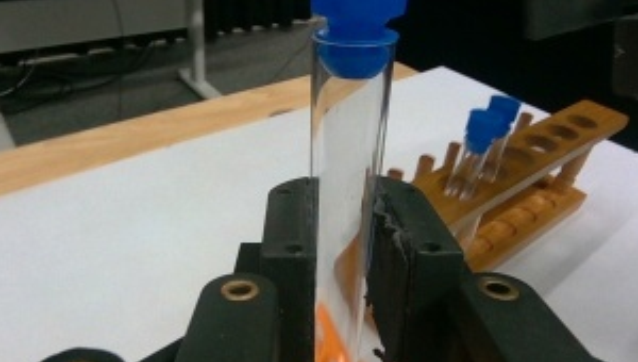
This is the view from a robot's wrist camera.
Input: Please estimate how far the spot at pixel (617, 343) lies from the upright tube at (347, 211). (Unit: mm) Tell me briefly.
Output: Estimated: 291 millimeters.
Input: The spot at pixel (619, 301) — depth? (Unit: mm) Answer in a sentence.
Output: That's 317 millimeters.
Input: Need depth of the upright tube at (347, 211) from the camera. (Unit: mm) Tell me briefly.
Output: Estimated at 77 millimeters.
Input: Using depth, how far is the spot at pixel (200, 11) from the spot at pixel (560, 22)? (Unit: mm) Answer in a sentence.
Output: I get 1720 millimeters.
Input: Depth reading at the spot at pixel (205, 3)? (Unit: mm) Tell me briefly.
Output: Somewhere near 2277 millimeters.
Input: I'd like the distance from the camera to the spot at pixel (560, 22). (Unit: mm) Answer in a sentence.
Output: It's about 216 millimeters away.
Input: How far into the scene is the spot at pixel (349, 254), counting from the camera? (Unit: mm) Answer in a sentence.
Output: Its depth is about 80 millimeters.
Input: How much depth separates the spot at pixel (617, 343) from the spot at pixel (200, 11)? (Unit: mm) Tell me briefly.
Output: Looks like 1457 millimeters.
